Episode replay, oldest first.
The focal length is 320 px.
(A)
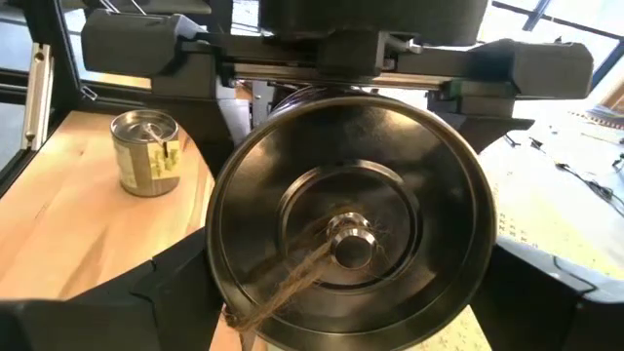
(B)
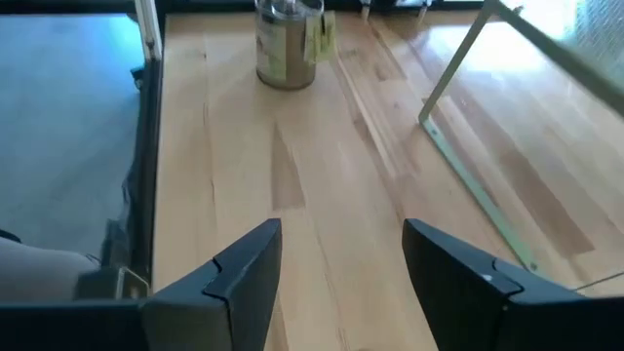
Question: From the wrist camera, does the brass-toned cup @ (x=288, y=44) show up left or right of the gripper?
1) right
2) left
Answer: 2

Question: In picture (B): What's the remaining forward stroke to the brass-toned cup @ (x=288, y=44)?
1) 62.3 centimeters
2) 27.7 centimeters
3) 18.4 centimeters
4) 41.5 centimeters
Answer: 2

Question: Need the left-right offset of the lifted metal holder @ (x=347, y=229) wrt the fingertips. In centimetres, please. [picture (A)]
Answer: left by 0.3 centimeters

